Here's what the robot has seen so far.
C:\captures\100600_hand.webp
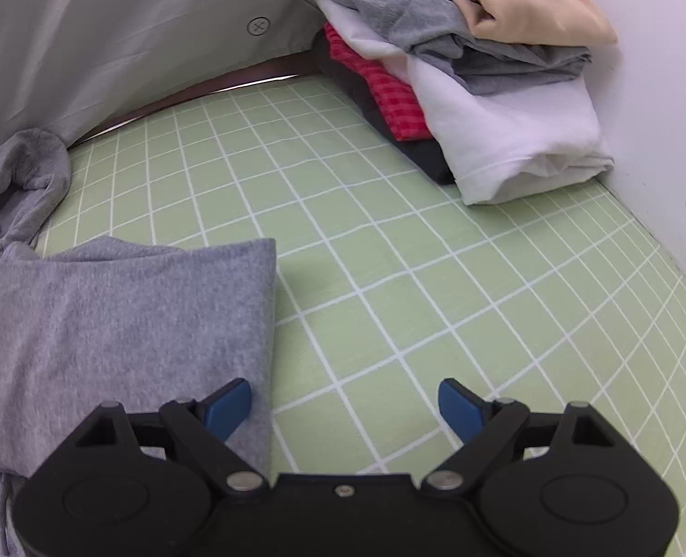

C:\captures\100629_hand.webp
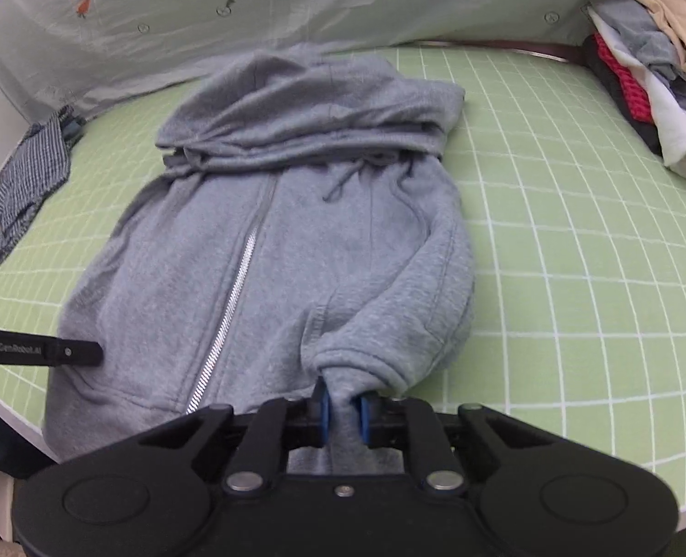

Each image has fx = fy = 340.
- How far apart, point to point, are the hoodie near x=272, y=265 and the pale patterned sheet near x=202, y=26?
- 584 mm
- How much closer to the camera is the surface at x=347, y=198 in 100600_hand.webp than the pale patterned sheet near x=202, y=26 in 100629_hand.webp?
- 221 mm
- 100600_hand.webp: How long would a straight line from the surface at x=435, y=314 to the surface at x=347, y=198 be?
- 117 mm
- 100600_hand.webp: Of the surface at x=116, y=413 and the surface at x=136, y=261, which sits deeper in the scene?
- The surface at x=136, y=261
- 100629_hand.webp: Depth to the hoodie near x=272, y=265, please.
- 240 mm
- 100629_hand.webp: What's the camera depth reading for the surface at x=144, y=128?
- 479 mm
